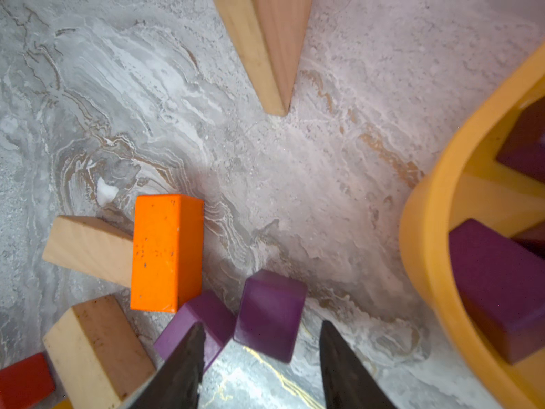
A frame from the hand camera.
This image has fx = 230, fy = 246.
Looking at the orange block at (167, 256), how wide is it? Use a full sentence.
Measured across, the orange block at (167, 256) comes to 1.5 in.
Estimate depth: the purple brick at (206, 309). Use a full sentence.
The camera is separated from the purple brick at (206, 309) by 5.0 in.
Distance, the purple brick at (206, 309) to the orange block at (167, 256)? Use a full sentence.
Measured point to point, the purple brick at (206, 309) and the orange block at (167, 256) are 1.4 in apart.
